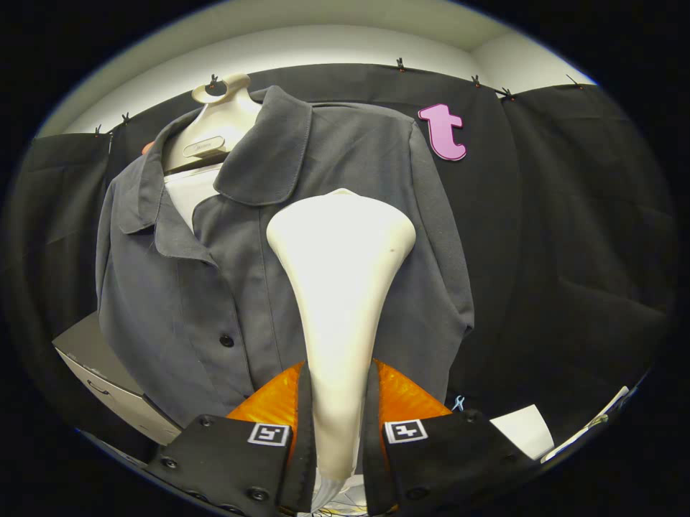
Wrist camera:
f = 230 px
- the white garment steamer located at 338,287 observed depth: 12.4 cm
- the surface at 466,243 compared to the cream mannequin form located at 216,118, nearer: the cream mannequin form located at 216,118
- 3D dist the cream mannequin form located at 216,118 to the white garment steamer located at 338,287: 27.6 cm
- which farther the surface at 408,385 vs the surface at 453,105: the surface at 453,105
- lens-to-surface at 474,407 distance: 103.2 cm
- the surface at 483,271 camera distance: 83.1 cm
